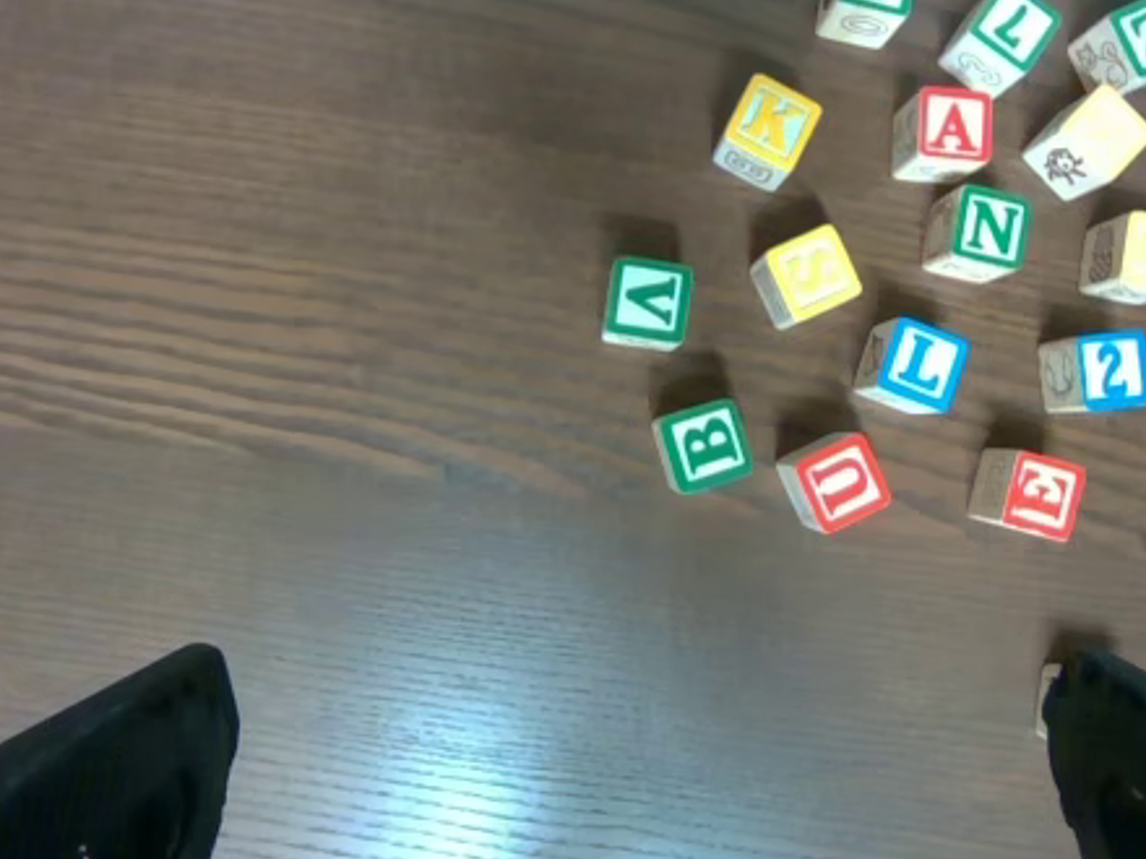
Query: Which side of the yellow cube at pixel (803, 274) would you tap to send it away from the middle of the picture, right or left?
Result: left
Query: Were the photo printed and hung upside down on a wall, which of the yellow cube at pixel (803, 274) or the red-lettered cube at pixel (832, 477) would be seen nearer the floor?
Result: the yellow cube
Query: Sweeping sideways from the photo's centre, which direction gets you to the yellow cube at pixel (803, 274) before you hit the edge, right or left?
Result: right
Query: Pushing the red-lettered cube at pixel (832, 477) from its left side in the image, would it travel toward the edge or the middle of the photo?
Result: the edge
